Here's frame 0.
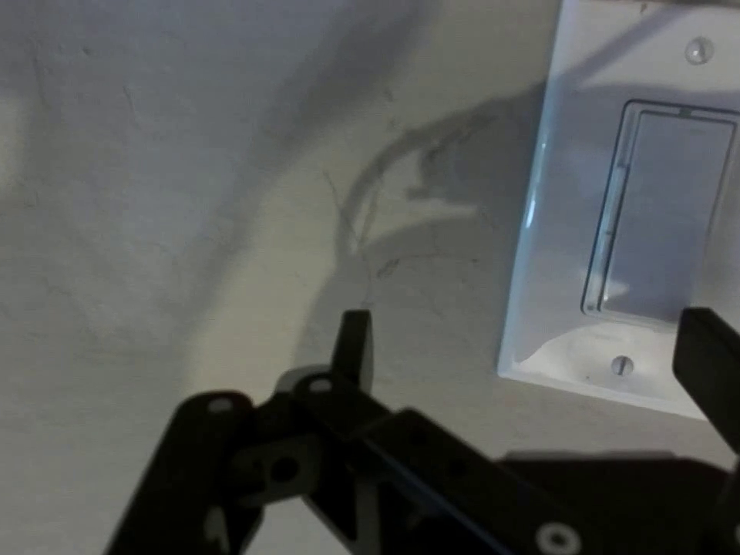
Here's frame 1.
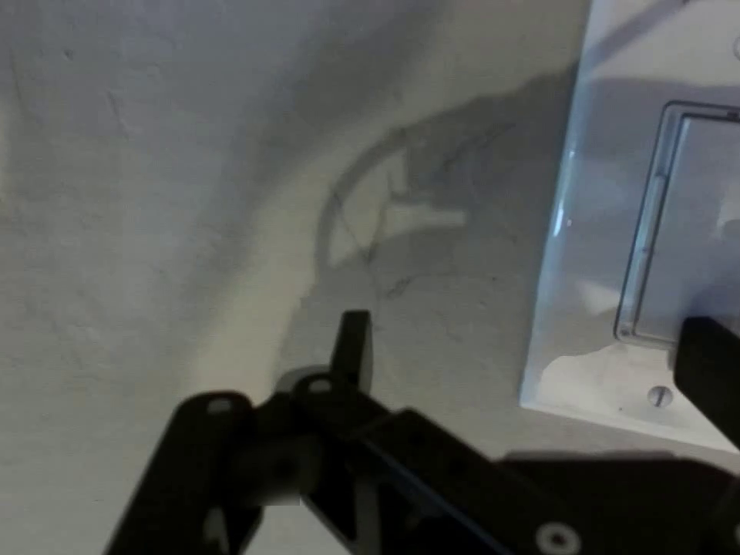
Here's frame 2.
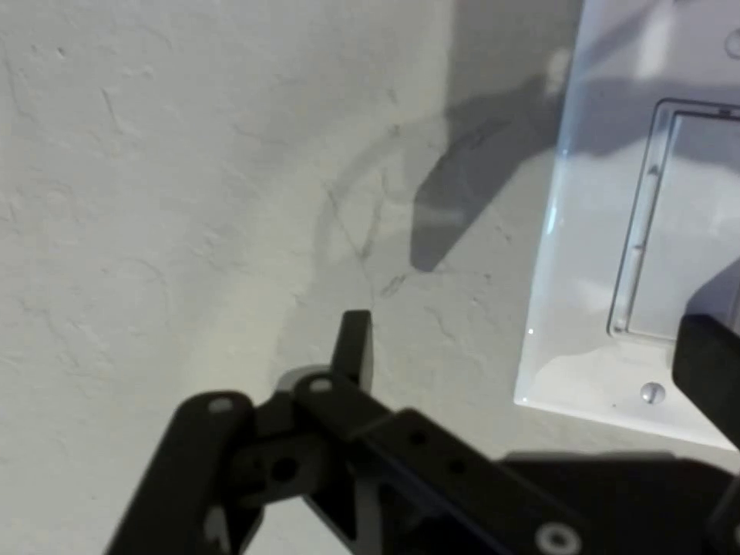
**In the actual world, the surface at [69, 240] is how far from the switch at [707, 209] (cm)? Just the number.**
20.6

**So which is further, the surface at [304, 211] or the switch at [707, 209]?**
surface at [304, 211]

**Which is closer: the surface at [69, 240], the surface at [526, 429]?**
surface at [526, 429]

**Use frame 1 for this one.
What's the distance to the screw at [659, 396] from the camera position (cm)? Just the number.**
15.9

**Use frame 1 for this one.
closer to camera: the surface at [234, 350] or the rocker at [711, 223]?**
rocker at [711, 223]

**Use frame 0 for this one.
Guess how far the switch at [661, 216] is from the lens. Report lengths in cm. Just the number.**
16.3

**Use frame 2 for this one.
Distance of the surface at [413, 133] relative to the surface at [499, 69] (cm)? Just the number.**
3.0

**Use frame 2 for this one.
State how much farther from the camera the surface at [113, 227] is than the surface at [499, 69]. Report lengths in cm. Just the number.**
4.8

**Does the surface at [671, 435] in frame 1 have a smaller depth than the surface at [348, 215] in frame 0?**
Yes

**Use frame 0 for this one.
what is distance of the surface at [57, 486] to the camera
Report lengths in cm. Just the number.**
26.5

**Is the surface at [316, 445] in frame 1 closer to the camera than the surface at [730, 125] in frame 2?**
Yes

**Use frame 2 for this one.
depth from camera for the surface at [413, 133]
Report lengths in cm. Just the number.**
16.8

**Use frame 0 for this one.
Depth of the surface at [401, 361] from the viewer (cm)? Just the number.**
20.5

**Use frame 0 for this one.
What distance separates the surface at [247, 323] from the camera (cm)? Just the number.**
21.9

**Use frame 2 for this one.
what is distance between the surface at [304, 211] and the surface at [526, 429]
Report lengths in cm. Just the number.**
10.0

